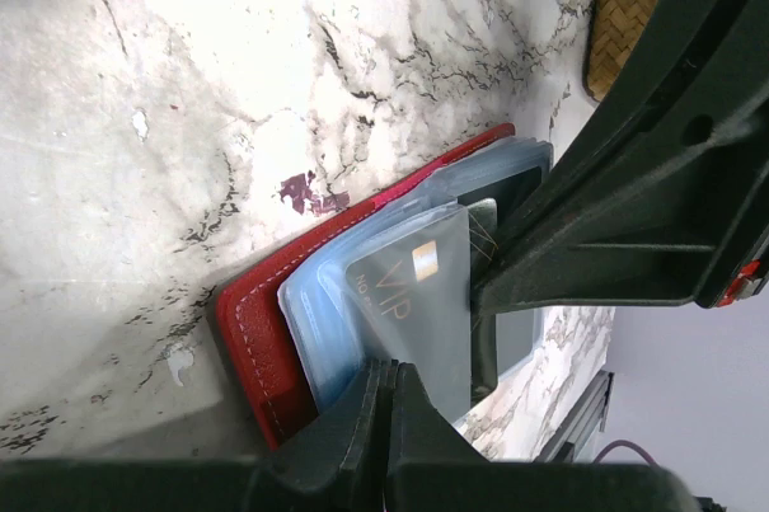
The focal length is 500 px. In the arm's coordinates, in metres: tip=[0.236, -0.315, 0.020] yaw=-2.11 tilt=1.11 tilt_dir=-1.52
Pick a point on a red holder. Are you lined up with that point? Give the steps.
Red holder: at (252, 324)
Where the gripper would land if lowered vertically: (358, 365)
Error right in the image ≈ -0.044 m
Error up in the image ≈ 0.030 m
Image right, in the arm's axes = (cos(yaw), sin(yaw)) = (cos(-2.11), sin(-2.11)) = (-0.513, -0.858)
Image up, in the arm's axes = (-sin(yaw), cos(yaw)) = (0.858, -0.513)
Move = error right × image right + error up × image up = -0.044 × (-0.513, -0.858) + 0.030 × (0.858, -0.513) = (0.048, 0.022) m
Goal = tip + move = (0.236, -0.315) + (0.048, 0.022) = (0.284, -0.293) m
Length of the move = √(0.048² + 0.022²) = 0.053 m
Lined up (within 0.02 m)? 0.053 ≥ 0.02, so no
